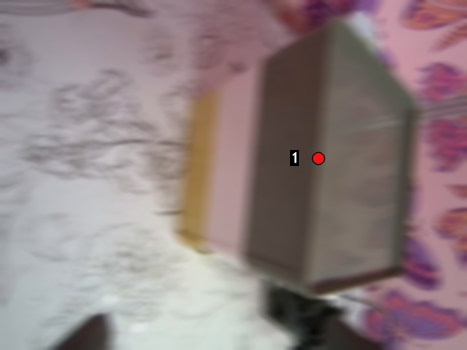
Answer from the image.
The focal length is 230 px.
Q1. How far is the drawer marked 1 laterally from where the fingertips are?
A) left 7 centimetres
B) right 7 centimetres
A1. B

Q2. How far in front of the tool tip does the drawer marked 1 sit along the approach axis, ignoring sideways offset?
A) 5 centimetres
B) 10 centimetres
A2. B

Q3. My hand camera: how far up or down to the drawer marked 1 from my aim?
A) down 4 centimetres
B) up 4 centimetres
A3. B

